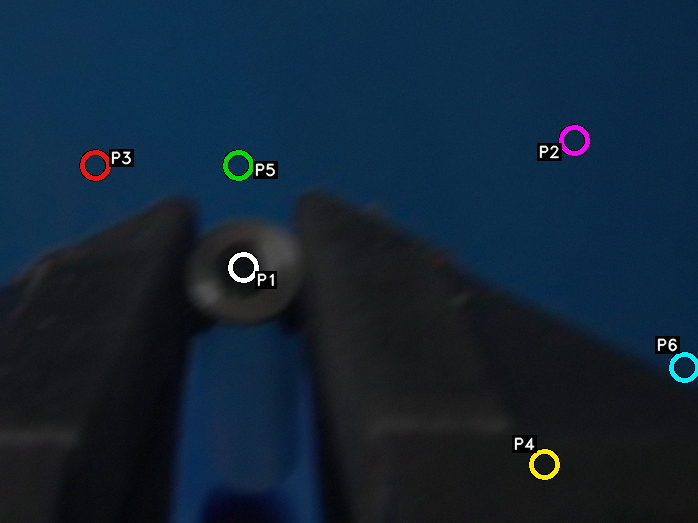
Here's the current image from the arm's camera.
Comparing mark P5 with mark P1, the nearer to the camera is mark P1.
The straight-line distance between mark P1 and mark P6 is 15.1 cm.
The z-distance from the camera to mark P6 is 28.9 cm.
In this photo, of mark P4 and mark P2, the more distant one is mark P2.
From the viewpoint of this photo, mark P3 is 29.5 cm away.
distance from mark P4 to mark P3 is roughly 21.9 cm
